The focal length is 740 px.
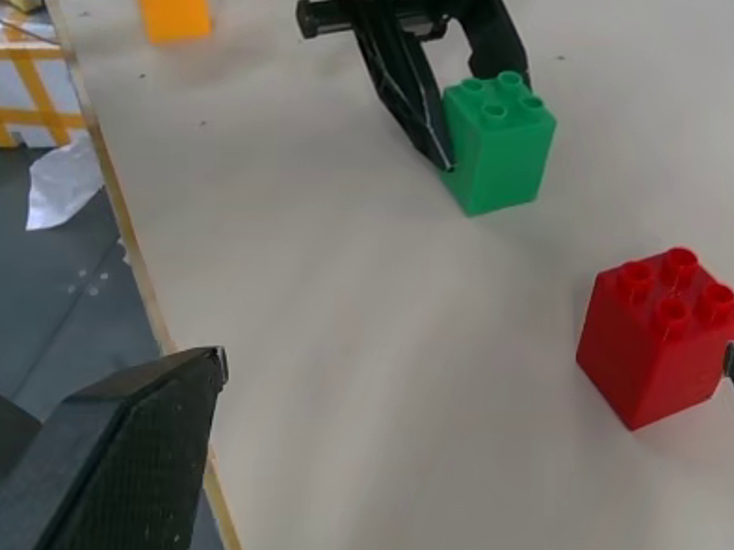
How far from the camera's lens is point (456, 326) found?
0.239 m

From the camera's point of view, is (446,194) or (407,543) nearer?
(407,543)

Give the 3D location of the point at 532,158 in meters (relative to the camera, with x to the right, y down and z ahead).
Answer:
(0.062, -0.044, 0.271)

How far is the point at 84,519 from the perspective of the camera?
2.59 inches

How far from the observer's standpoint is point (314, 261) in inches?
10.40

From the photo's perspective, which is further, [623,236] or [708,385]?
[623,236]

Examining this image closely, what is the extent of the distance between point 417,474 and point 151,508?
129 mm

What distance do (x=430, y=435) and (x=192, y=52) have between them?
250 millimetres

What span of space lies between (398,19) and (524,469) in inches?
7.20

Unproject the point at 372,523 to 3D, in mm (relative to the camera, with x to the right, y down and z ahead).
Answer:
(2, 65, 190)

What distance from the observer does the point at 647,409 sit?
0.658ft

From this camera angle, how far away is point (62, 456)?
0.071 metres

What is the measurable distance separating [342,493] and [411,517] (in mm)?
20

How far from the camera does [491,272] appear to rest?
0.844 feet

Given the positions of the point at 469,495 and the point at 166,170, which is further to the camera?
the point at 166,170

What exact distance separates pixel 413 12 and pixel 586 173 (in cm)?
9.7

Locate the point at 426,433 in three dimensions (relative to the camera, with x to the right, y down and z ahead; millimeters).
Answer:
(17, 46, 209)

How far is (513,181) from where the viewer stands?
275mm

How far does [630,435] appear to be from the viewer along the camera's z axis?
20.5 centimetres

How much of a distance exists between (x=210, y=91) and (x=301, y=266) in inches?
4.99

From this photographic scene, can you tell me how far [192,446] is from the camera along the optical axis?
0.093 meters
